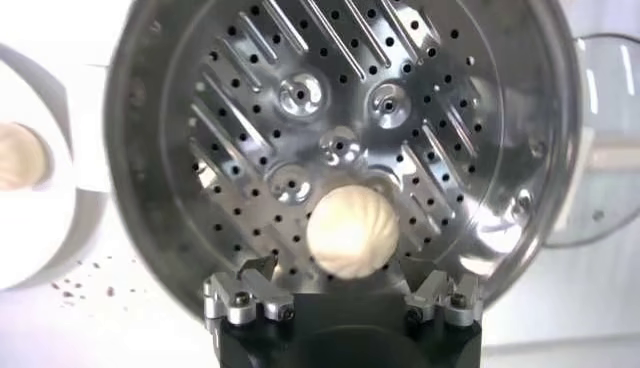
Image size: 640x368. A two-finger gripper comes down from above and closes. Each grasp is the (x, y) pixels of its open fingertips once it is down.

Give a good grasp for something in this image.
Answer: [[300, 246], [401, 209]]

